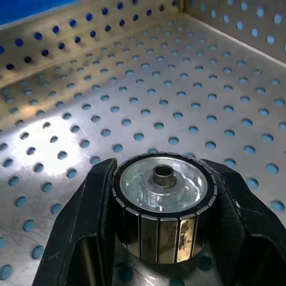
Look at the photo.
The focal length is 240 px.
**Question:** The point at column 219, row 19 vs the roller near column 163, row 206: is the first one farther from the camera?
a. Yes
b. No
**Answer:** a.

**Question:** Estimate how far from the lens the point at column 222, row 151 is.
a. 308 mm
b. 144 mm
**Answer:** b.

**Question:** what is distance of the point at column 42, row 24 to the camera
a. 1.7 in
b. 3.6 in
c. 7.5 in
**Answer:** c.

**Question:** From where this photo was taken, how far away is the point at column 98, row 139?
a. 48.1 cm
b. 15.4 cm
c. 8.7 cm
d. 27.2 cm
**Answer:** b.

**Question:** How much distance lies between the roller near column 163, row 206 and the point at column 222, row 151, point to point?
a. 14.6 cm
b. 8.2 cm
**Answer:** b.

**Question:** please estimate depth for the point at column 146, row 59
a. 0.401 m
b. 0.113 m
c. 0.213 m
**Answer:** c.

